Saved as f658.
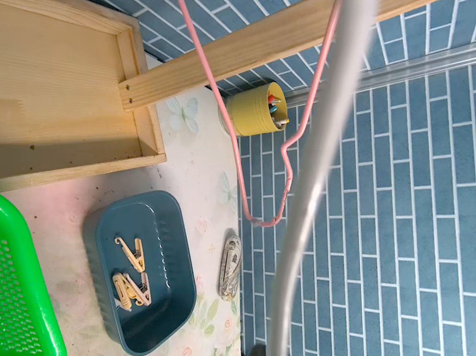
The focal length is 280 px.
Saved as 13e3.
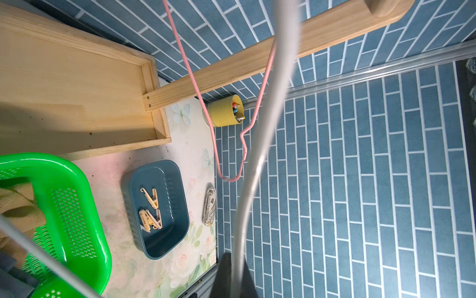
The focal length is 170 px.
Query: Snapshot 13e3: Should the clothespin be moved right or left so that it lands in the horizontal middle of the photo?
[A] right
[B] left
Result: A
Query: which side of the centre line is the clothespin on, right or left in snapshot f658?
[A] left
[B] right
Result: A
